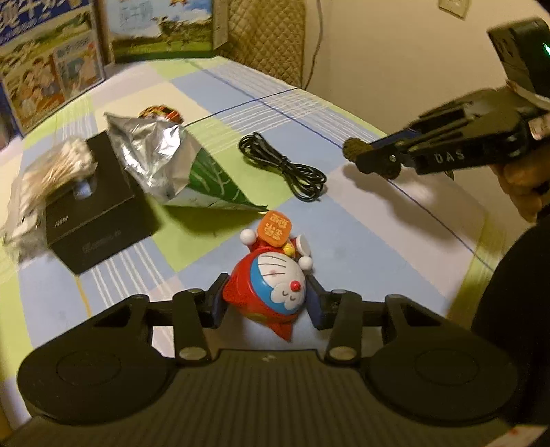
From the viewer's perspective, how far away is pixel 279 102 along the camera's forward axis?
0.351 meters

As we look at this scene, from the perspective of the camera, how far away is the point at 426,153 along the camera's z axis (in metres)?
0.140

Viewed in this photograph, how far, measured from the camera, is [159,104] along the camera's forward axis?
33.5 cm

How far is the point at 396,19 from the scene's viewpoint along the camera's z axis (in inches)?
20.55

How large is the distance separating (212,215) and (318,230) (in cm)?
8.9

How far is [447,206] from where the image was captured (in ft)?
0.782

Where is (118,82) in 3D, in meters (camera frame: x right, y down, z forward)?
(-0.303, -0.274, 0.401)

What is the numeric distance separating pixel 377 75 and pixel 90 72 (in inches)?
31.77

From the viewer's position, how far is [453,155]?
12.5 centimetres

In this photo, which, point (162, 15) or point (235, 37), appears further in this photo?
point (235, 37)

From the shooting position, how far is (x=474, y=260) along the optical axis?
0.194 meters

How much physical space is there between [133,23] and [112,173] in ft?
1.625

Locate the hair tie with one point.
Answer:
(354, 148)

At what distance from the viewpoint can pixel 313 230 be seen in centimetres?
20.9

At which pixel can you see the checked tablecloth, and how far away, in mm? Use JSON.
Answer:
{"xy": [378, 248], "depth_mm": 201}

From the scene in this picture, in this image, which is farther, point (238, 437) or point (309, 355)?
point (309, 355)

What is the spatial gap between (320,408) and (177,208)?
7.85 inches

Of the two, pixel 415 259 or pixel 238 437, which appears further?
pixel 415 259

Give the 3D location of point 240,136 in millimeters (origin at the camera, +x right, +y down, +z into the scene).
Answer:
(-33, -94, 287)
